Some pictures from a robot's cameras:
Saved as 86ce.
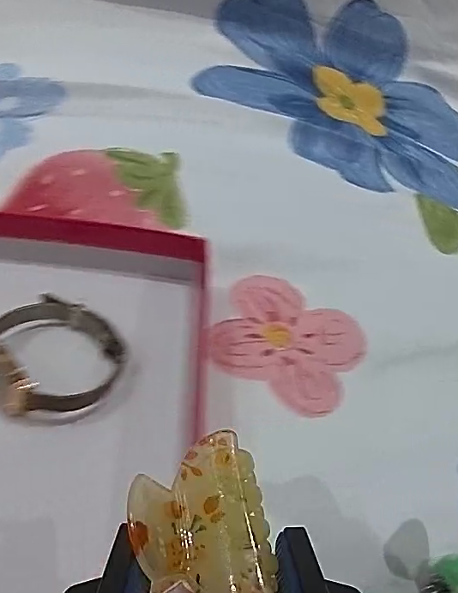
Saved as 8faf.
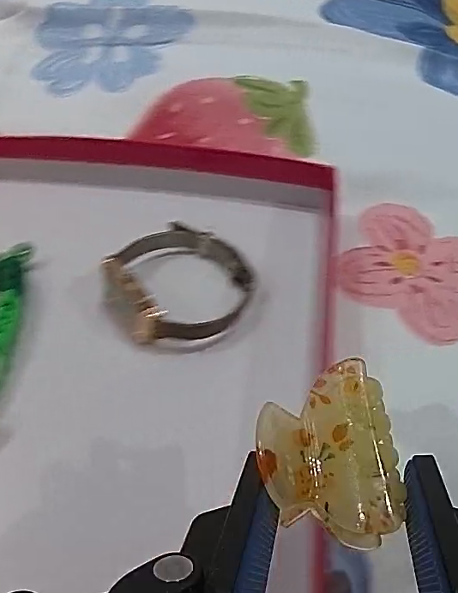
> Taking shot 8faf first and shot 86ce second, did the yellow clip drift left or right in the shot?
Left
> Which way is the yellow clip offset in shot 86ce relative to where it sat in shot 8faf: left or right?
Left
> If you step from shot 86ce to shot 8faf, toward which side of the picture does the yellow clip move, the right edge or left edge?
Right edge
